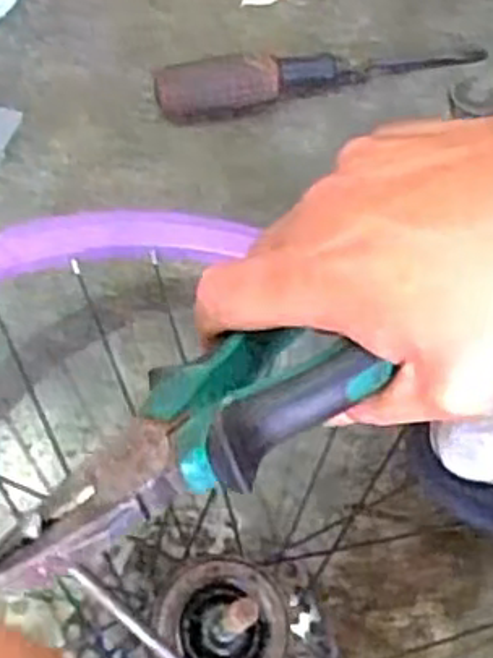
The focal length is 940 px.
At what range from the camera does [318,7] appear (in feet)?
2.004

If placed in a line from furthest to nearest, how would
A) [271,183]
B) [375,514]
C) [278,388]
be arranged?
1. [271,183]
2. [375,514]
3. [278,388]

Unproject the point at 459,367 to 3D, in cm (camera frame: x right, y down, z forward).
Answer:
(6.3, 1.1, 27.8)

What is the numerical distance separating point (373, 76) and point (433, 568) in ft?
0.972

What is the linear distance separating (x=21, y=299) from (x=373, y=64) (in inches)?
10.19

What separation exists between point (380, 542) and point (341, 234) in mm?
254

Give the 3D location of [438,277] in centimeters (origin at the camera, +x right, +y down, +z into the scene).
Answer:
(5.6, -1.5, 27.1)

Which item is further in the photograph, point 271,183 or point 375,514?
point 271,183

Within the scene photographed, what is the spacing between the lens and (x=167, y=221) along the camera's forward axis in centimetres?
48.1

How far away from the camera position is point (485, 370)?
0.278m

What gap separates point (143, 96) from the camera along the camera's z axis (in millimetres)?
586

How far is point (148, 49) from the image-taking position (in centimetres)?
59.9

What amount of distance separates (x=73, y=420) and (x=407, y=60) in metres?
0.304

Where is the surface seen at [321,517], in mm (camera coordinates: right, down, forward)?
(40, 96, 503)

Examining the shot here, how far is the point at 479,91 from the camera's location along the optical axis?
58.4 centimetres

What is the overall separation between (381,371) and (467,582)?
23.9 cm

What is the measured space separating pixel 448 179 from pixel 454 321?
0.046 m

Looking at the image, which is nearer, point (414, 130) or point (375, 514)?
point (414, 130)

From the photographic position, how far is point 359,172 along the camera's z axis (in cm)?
30.3

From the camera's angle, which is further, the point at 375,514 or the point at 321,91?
the point at 321,91

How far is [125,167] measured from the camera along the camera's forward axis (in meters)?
0.566

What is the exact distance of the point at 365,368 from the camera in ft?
0.968

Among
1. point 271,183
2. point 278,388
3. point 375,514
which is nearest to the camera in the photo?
point 278,388
